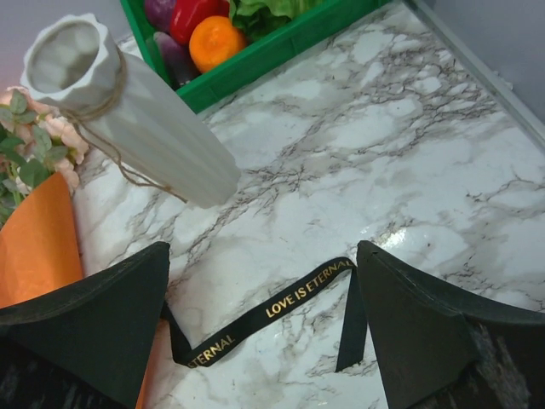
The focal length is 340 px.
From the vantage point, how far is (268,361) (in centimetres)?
36.3

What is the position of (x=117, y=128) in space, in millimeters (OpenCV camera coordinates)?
(-118, -59, 251)

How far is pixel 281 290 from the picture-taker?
1.248ft

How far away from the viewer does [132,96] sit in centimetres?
24.5

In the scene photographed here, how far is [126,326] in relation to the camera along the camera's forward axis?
0.106 meters

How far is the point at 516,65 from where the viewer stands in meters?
0.380

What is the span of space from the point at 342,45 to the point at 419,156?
19.1 cm

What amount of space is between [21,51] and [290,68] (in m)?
0.434

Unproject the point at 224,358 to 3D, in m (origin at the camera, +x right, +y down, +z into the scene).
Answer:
(-0.057, 0.172, 0.376)

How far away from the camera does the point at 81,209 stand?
19.12 inches

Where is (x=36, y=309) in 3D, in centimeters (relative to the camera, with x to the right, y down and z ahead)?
(-5.7, 2.4, 7.8)

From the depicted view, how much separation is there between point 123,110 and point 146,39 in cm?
30.7

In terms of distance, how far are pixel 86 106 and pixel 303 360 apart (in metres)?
0.309

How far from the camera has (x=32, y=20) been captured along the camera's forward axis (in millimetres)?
499

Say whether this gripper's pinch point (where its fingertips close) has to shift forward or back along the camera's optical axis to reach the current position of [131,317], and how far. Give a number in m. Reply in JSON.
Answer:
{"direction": "back", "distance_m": 0.039}

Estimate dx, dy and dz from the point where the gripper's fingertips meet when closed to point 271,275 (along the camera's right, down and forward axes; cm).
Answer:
(0.2, 6.1, 24.0)

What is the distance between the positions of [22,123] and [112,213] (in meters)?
0.218

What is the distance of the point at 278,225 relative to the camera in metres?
0.404

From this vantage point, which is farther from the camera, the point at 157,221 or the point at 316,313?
the point at 157,221

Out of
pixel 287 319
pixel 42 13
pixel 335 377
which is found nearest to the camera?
pixel 335 377

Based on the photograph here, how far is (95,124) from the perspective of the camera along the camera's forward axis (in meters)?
0.244

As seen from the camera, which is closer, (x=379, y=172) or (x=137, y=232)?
(x=379, y=172)

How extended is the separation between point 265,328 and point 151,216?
0.215 m

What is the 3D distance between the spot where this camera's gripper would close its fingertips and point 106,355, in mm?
73

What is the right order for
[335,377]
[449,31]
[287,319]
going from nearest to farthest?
[335,377]
[287,319]
[449,31]

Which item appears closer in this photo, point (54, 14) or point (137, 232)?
point (137, 232)

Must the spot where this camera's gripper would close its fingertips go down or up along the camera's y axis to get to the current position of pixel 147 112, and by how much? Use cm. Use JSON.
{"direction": "up", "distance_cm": 9.3}
